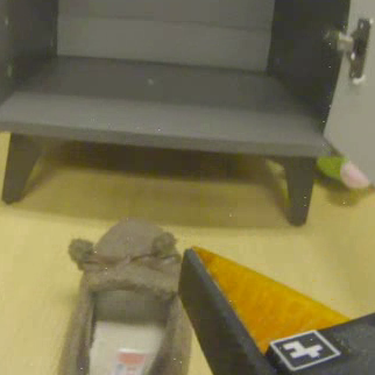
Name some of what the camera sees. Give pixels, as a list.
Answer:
- brown fuzzy slipper (127, 332)

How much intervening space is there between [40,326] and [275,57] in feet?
1.695

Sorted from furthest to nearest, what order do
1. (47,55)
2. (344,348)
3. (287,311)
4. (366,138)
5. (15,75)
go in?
(47,55) > (15,75) > (366,138) > (287,311) > (344,348)

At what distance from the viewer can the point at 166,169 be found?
0.540 metres

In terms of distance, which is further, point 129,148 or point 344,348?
point 129,148

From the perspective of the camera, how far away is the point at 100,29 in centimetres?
53.8

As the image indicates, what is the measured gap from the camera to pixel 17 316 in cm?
28.1

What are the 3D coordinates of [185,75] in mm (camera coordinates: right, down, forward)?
(2, -180, 522)

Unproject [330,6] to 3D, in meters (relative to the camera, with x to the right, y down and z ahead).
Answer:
(0.173, -0.212, 0.359)

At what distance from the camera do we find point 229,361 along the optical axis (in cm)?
10.2

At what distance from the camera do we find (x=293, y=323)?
4.24 inches

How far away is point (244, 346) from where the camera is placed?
96 millimetres

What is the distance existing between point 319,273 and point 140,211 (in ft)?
0.729

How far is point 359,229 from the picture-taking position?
0.468 m

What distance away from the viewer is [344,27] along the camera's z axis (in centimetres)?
33.6

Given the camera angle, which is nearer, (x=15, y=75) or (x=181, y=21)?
(x=15, y=75)

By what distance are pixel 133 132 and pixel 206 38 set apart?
1.043 feet

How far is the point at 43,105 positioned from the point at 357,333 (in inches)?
14.14
